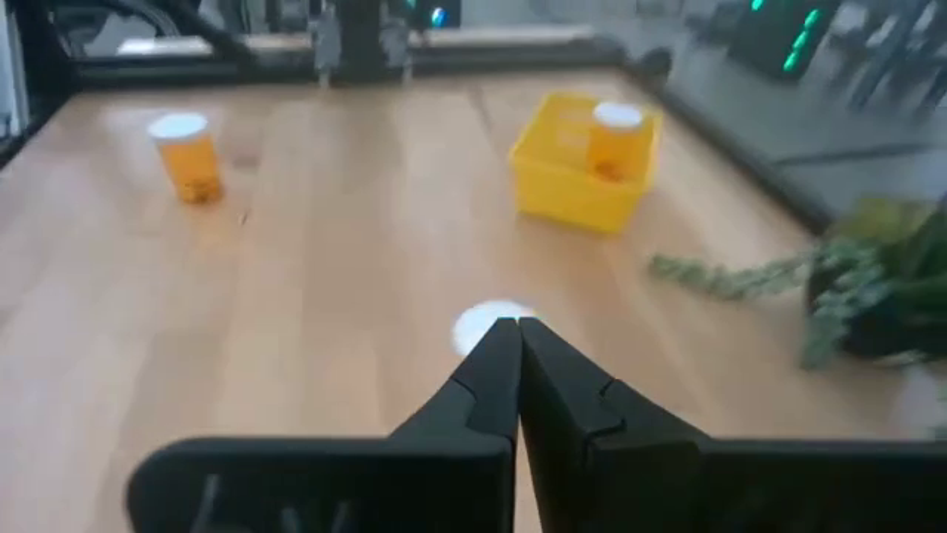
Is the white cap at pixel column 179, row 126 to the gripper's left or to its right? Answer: left
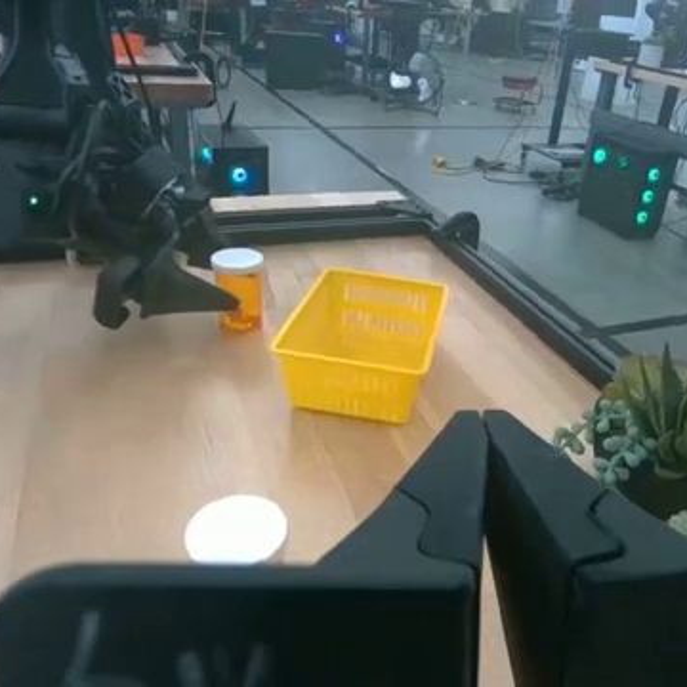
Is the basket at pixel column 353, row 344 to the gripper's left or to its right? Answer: left
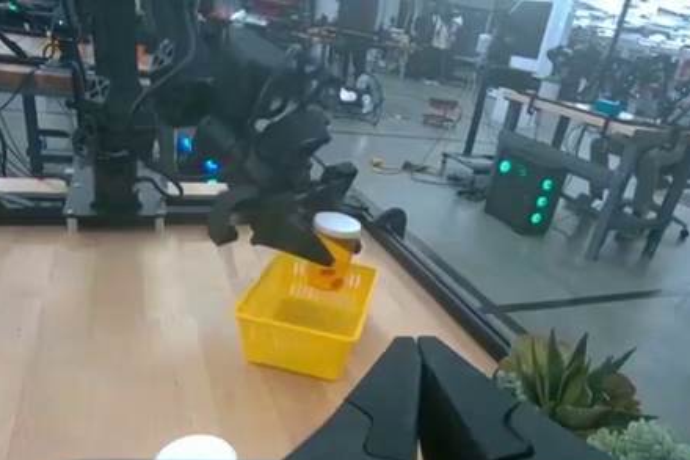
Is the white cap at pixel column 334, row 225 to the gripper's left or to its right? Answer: left
